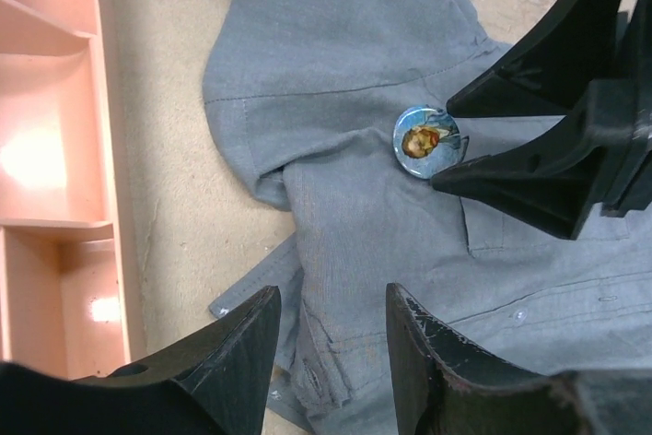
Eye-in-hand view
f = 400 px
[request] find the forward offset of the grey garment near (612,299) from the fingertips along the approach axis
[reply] 7.5 cm
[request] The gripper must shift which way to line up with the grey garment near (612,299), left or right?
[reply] Right
